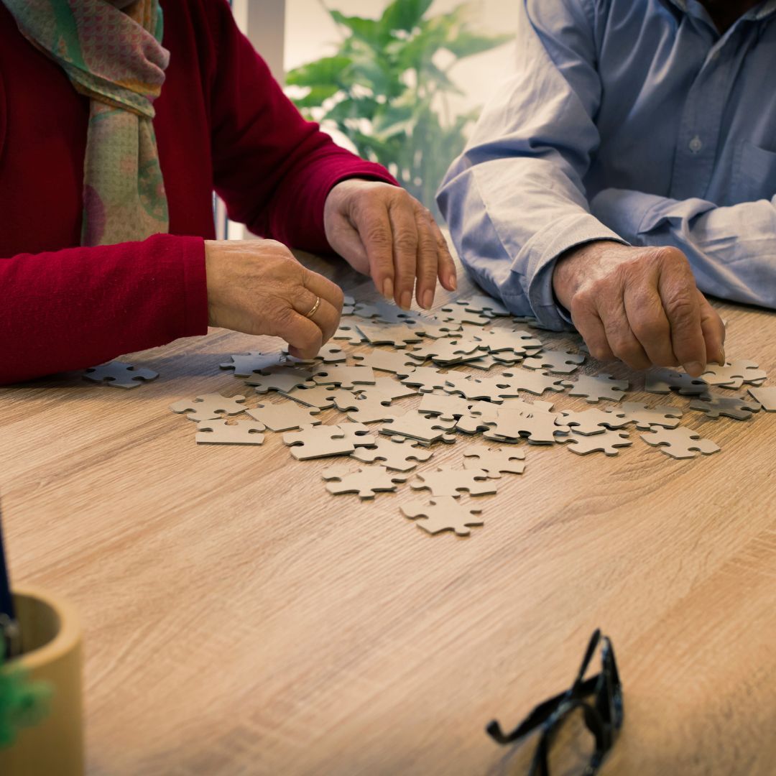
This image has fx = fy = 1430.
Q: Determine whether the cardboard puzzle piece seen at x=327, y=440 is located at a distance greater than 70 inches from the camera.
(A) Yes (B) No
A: (B)
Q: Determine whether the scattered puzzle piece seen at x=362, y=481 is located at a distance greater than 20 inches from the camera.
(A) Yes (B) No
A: (A)
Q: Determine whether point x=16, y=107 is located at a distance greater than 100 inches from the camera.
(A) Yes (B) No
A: (B)
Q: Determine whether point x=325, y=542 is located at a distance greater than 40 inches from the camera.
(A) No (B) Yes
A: (A)
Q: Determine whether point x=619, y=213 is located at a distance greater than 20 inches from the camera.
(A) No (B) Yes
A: (B)
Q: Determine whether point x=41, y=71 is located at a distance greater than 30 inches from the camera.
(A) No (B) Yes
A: (B)
